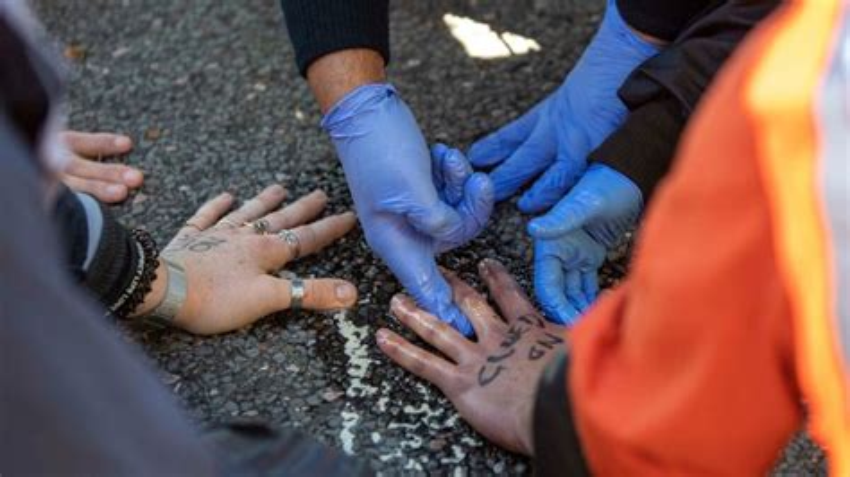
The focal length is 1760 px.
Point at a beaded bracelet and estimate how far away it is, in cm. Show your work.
Position in the image: (138, 275)
Edge pixels: (126, 316), (149, 234)
Apparent size = sqrt((149 - 126)^2 + (316 - 234)^2) = 85 px
Physical size: about 6.0 cm
Depth = focal length * physical size / apparent size = 1760 * 6.0 / 85 = 124.2 cm
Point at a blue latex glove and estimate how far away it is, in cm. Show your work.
Position in the image: (407, 192)
Edge pixels: (357, 88), (470, 332)
Apparent size = sqrt((470 - 357)^2 + (332 - 88)^2) = 269 px
Physical size: about 19.9 cm
Depth = focal length * physical size / apparent size = 1760 * 19.9 / 269 = 130.2 cm
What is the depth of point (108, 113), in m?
1.524
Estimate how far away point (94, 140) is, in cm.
147.0
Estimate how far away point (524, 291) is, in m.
1.329
